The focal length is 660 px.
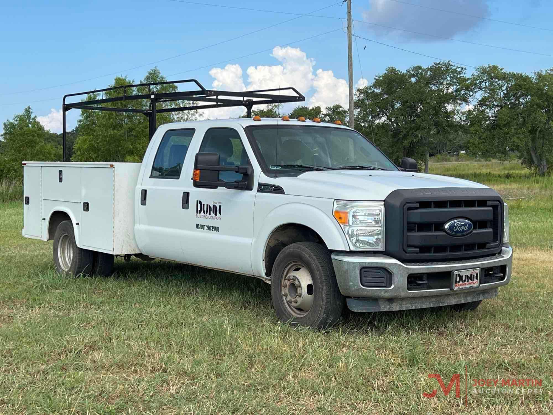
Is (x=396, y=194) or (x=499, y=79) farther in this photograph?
(x=499, y=79)

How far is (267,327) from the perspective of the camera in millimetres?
5797

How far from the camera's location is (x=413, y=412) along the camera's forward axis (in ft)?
13.3

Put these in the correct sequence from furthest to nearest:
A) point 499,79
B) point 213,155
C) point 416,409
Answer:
point 499,79
point 213,155
point 416,409

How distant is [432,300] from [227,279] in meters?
3.20

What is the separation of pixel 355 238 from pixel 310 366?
46.3 inches

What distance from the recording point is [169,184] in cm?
737

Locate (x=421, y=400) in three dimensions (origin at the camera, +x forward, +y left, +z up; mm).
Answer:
(4219, -932, -1241)

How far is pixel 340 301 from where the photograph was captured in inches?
223

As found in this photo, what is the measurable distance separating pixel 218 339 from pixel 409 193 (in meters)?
1.99

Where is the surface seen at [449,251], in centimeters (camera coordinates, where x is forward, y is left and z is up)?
(569, -150, -38)

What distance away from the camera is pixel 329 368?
4.79 m

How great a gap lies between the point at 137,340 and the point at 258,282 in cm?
284

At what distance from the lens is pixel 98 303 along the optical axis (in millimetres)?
7008

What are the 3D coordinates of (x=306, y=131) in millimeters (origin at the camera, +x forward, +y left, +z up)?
(7012, -320, 813)

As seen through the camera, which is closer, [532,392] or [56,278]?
[532,392]

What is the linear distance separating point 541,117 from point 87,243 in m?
60.1

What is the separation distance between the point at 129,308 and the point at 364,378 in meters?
2.96

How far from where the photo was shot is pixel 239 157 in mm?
6691

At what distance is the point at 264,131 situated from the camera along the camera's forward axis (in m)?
6.80

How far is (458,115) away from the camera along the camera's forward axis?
224 ft

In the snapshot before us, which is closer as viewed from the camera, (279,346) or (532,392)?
(532,392)

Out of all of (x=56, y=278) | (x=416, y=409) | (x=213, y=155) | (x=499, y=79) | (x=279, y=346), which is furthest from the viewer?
(x=499, y=79)
